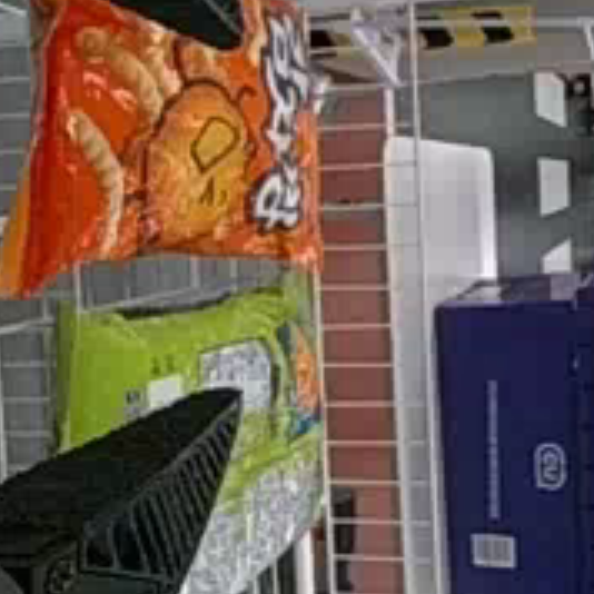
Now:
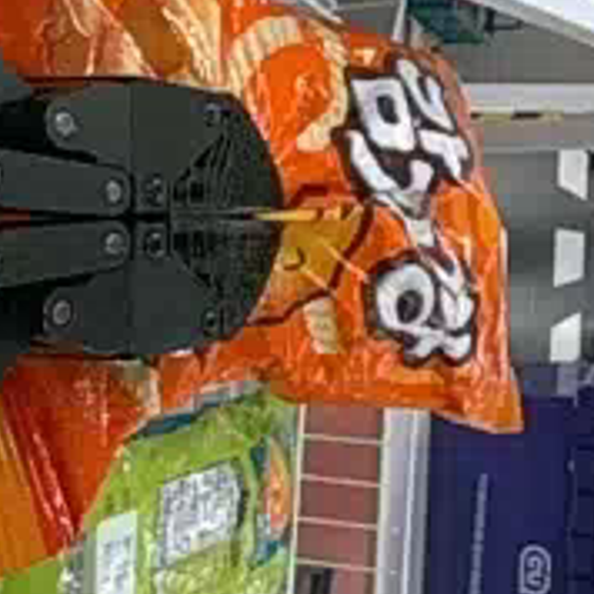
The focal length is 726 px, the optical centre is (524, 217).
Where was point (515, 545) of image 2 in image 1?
[529, 443]
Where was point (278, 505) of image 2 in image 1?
[307, 385]
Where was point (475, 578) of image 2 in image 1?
[494, 479]
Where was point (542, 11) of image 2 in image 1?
out of view
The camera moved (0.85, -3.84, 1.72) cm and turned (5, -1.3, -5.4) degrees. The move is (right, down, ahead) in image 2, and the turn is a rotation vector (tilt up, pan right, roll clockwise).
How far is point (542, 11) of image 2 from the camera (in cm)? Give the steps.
Match in image 1: out of view, so can't triangulate
Depth ≈ 29.0 cm
